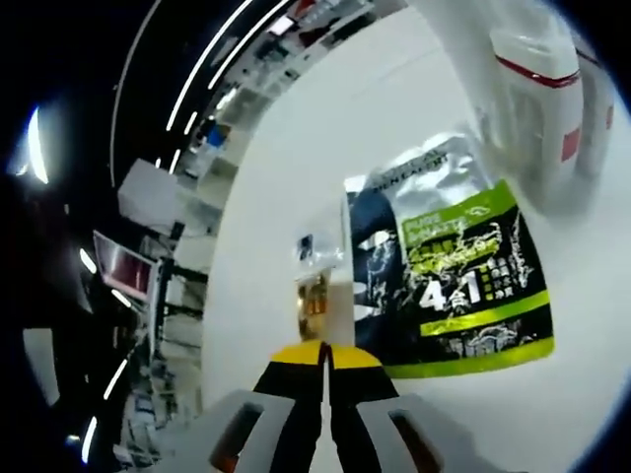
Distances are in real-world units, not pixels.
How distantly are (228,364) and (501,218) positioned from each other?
35.5cm

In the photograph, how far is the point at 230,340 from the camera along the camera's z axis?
0.268 meters

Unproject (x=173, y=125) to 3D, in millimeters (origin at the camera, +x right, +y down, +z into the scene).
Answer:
(-3513, -2728, 3136)

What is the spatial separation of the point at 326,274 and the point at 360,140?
145 millimetres

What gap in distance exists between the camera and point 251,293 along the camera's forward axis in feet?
0.849

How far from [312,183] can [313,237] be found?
0.076 meters

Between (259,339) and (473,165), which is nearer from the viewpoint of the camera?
(473,165)

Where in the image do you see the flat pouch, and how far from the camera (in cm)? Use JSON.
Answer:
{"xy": [444, 277], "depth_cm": 10.1}

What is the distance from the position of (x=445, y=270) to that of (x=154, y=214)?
439.7cm

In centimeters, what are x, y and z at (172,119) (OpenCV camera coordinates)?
(-350.4, -283.6, 302.8)

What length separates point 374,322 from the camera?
12.3 cm

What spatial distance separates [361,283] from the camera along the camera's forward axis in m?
0.141

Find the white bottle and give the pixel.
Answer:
[532,88]

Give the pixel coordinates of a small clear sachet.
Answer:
[308,246]

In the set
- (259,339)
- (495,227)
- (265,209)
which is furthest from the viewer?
(265,209)

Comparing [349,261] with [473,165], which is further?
[349,261]

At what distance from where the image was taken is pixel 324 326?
150 millimetres

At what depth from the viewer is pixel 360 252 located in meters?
0.151

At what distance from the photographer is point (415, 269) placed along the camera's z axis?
0.378 feet

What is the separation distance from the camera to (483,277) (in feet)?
0.278
